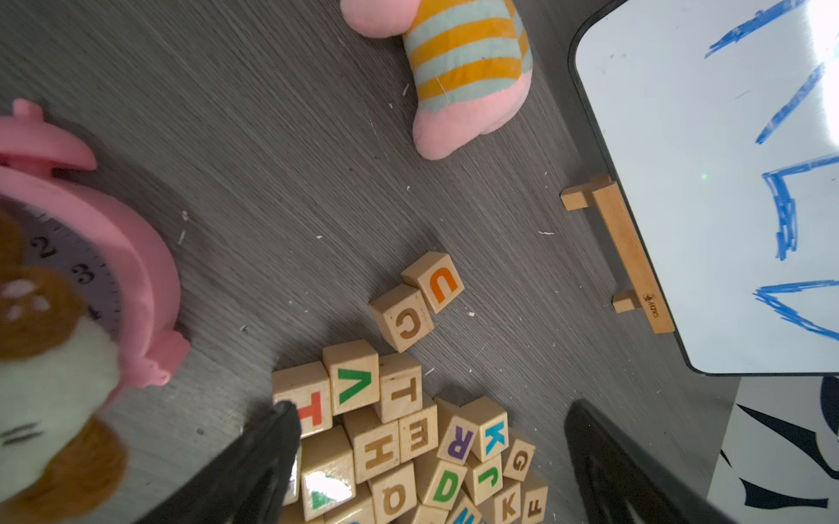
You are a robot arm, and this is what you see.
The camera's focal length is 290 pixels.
### Is the gripper's left side, from the camera's view, the side facing the wooden easel?
No

### Which sideways nudge to the wooden easel is the risky one with the pink alarm clock nearby, left or right from the camera's view?
Left

### Would the pink alarm clock be cut away before the middle if you cropped the photo bit by bit from its right side?
No

### If I draw an arrow from the gripper to the block at (351, 361), does it point left or right?
Left

### Rejecting the object shown higher in the frame, which of the pink plush toy or the wooden easel would be chosen?
The wooden easel

